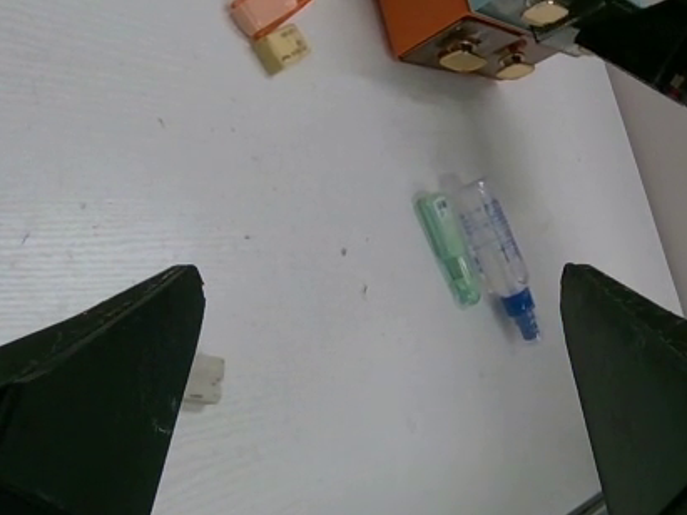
With respect to the fingertips, the small beige block seen at (281, 47) shows up on the left side of the frame.
In this shot, the vertical image direction of the small beige block seen at (281, 47) with respect to the green tube is up.
The correct sideways move for the gripper to line up with the green tube is to the right.
